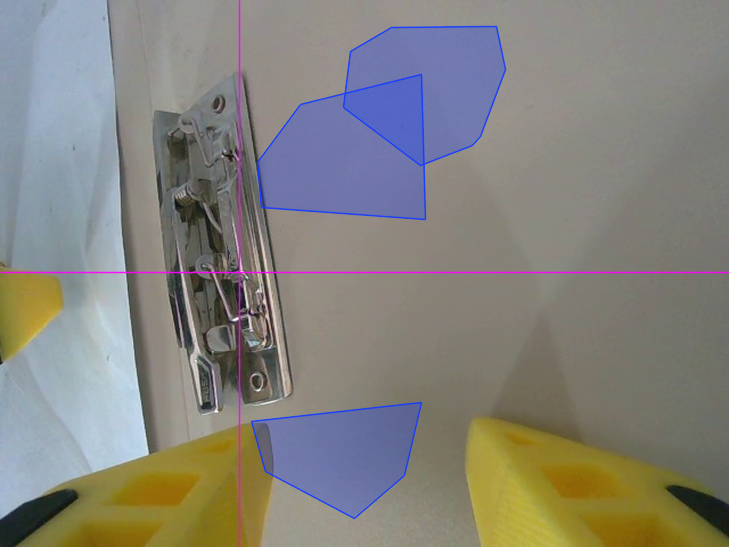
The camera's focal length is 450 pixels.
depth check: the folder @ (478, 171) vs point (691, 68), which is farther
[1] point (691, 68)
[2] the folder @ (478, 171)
[2]
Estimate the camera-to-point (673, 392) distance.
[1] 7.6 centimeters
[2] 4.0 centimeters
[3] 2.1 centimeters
[1]
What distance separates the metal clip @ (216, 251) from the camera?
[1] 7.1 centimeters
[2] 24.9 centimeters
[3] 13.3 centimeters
[3]
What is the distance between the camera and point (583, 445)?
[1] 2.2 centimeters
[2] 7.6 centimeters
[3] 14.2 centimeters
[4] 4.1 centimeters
[2]
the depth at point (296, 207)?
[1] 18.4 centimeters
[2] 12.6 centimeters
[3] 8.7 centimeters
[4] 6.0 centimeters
[2]
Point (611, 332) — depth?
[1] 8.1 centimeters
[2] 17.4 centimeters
[1]
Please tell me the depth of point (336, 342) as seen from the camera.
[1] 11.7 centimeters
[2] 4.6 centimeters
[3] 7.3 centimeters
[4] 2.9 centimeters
[1]
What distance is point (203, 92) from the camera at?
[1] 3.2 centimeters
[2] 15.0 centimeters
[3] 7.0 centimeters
[2]
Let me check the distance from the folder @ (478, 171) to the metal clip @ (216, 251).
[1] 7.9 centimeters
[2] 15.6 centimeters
[1]
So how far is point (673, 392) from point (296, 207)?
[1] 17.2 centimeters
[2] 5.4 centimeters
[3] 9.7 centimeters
[3]
